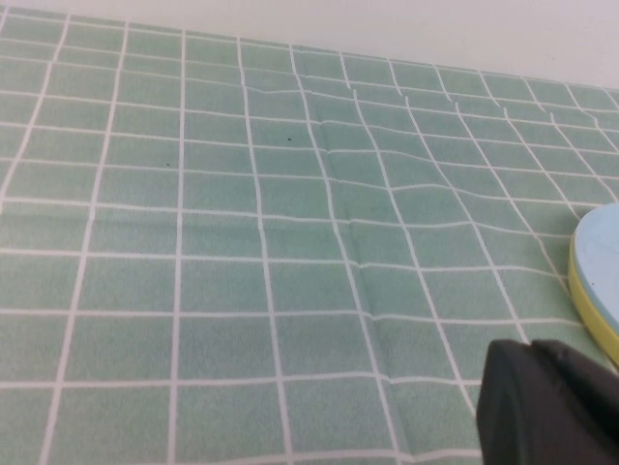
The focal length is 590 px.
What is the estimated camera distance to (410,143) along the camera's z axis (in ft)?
1.501

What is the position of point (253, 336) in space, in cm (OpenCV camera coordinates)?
(-2.8, 4.9, 28.8)

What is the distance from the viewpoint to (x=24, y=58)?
1.453 ft

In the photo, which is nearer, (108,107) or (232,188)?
(232,188)

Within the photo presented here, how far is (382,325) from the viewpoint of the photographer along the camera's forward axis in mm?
311

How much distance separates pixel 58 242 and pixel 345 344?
161 millimetres

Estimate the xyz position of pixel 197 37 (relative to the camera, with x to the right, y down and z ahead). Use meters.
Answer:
(-0.100, -0.175, 0.519)

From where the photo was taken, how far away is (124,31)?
49.9 centimetres

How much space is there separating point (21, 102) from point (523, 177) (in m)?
0.368

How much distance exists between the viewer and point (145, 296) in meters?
0.296

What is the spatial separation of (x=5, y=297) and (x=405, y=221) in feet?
0.764

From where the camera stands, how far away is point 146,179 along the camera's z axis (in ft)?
1.196

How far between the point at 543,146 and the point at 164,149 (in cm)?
31.4

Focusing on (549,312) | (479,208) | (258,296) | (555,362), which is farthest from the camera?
(479,208)

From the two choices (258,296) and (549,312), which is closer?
(258,296)

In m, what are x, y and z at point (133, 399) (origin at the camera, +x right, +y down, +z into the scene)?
(-0.076, 0.070, 0.254)

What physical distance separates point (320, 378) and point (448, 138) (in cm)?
27.0

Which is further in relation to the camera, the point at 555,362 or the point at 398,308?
the point at 398,308

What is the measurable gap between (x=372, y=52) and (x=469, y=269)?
0.281 m

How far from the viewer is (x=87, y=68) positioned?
17.67 inches

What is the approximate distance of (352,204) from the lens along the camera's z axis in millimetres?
383

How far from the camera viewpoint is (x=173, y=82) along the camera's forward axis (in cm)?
45.6

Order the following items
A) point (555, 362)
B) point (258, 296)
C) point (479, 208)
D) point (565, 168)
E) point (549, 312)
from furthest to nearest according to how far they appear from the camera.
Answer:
point (565, 168)
point (479, 208)
point (549, 312)
point (258, 296)
point (555, 362)
